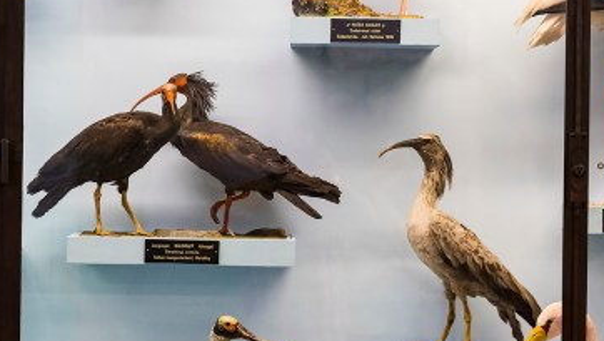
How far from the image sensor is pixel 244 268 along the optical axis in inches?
127

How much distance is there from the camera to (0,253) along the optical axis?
3101 millimetres

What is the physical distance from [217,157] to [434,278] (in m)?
0.56

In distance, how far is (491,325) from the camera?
3256mm

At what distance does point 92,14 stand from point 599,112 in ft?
3.82

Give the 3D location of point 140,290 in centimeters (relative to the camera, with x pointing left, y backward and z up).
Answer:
(37, -323, -27)

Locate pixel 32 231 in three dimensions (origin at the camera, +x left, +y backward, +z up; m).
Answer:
(0.61, -3.16, -0.14)

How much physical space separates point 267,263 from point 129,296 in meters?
0.33

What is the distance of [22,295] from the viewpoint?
3154 mm

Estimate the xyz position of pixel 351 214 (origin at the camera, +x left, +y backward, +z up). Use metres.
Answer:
(-0.11, -3.26, -0.10)

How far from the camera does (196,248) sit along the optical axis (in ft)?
10.6

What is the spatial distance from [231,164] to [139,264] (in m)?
0.31

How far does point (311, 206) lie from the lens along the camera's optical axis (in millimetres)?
3252

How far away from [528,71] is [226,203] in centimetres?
74

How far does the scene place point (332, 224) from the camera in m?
3.25

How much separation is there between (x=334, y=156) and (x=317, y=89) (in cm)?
16

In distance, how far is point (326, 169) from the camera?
326cm

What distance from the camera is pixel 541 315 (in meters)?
3.23
